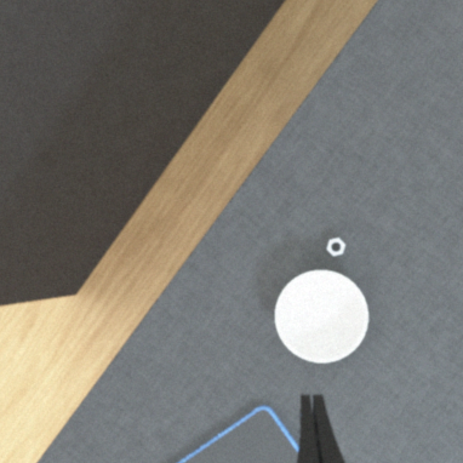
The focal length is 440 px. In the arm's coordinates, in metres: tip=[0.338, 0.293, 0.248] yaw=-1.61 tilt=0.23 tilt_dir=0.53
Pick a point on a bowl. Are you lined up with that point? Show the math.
Bowl: at (321, 316)
Going straight down, the gripper lands at: (328, 305)
Offset right in the image ≈ -0.007 m
Offset up in the image ≈ -0.011 m
Image right, in the arm's axes = (cos(yaw), sin(yaw)) = (cos(-1.61), sin(-1.61)) = (-0.039, -0.999)
Image up, in the arm's axes = (-sin(yaw), cos(yaw)) = (0.999, -0.039)
Move = offset right × image right + offset up × image up = -0.007 × (-0.039, -0.999) + (-0.011) × (0.999, -0.039) = (-0.011, 0.007) m
New position = tip + move = (0.338, 0.293) + (-0.011, 0.007) = (0.327, 0.300) m
Length of the move = √((-0.011)² + 0.007²) = 0.013 m
Lined up (within 0.02 m)? 0.013 < 0.02, so yes
